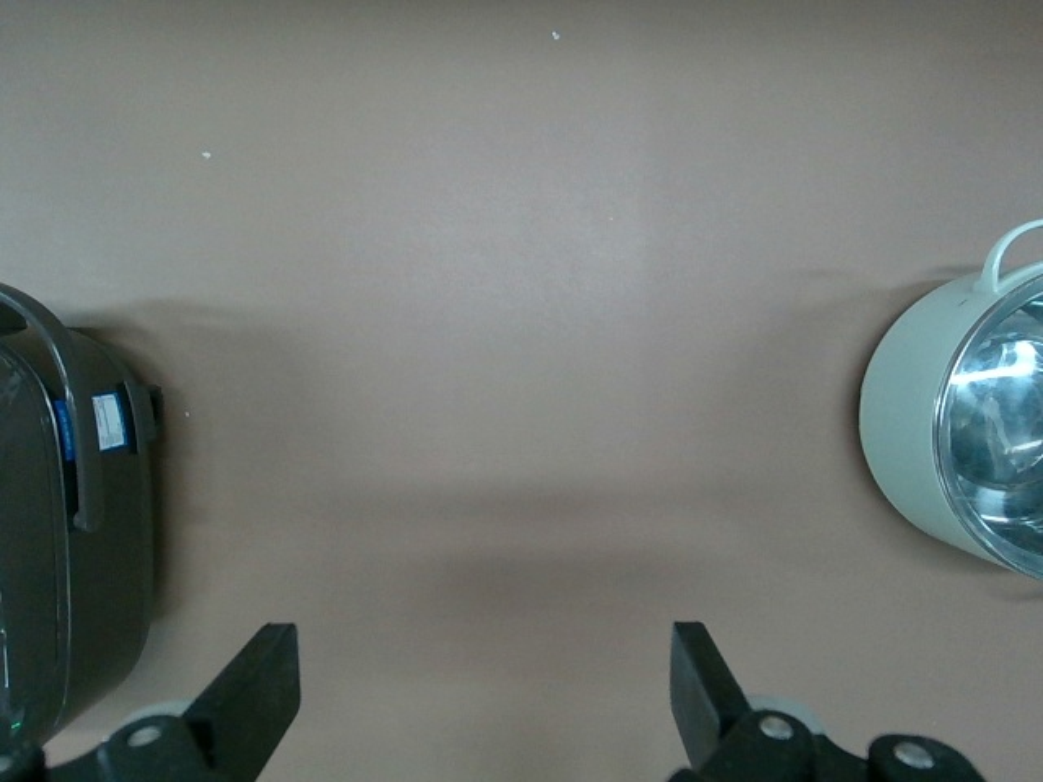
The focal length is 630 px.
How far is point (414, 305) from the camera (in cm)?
58.3
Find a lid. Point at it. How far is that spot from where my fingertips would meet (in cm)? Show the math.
Where the fingertips would meet: pixel (487, 636), depth: about 16.4 cm
Lid: pixel (30, 456), depth: about 45.0 cm
Ahead = object depth - fingertip depth = 45.0 - 16.4 = 28.6 cm
Right of the fingertips: about -34.6 cm
Down from the fingertips: about -2.0 cm
Total distance = sqrt(ahead^2 + right^2 + down^2) = sqrt(28.6^2 + (-34.6)^2 + (-2.0)^2) = 44.9 cm
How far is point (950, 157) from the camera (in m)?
0.554
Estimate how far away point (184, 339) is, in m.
0.594
